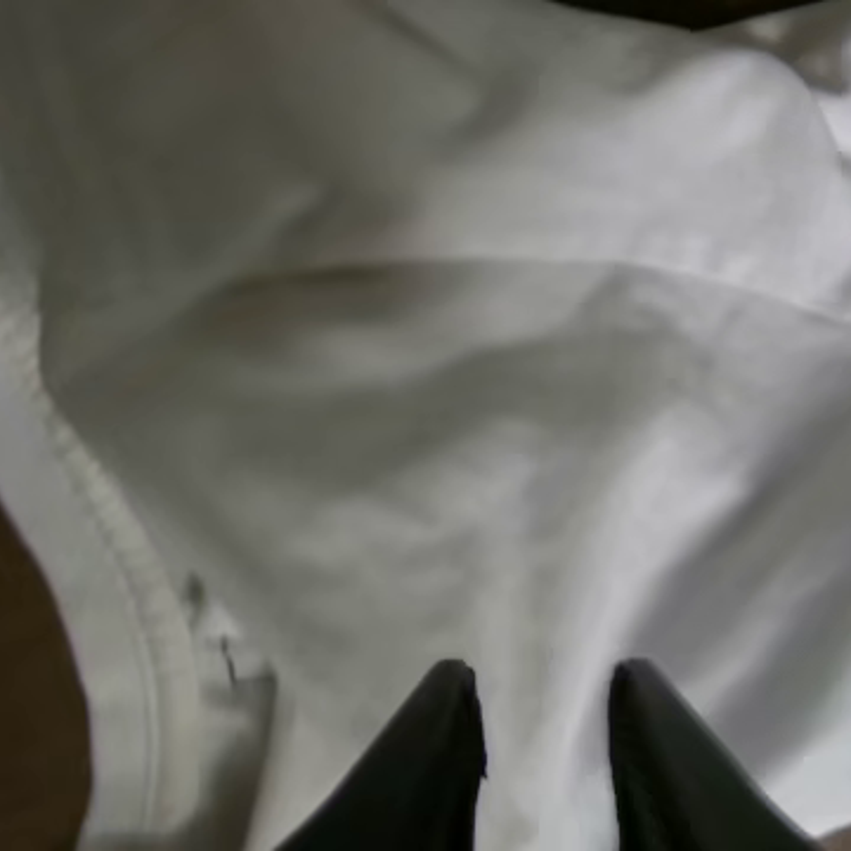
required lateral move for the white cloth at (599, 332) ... right
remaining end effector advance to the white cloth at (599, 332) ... 8cm
